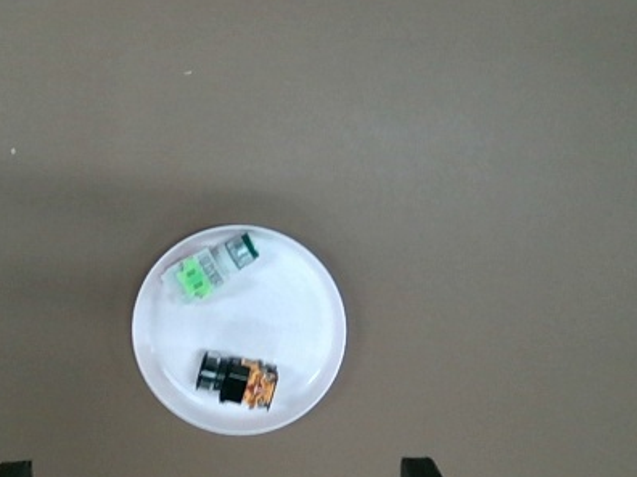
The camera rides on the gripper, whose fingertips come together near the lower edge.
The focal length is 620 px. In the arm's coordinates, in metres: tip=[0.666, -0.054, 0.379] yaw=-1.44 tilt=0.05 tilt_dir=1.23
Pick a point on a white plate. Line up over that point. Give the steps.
White plate: pixel (277, 313)
Spot straight below the gripper: (262, 272)
Offset right in the image ≈ 0.012 m
Offset up in the image ≈ -0.037 m
Image right, in the arm's axes = (cos(yaw), sin(yaw)) = (cos(-1.44), sin(-1.44)) = (0.130, -0.991)
Image up, in the arm's axes = (-sin(yaw), cos(yaw)) = (0.991, 0.130)
Move = offset right × image right + offset up × image up = 0.012 × (0.130, -0.991) + (-0.037) × (0.991, 0.130) = (-0.035, -0.017) m
Goal = tip + move = (0.666, -0.054) + (-0.035, -0.017) = (0.631, -0.071) m
Length of the move = √((-0.035)² + (-0.017)²) = 0.039 m
Already lined up (within 0.02 m)? 0.039 ≥ 0.02, so no
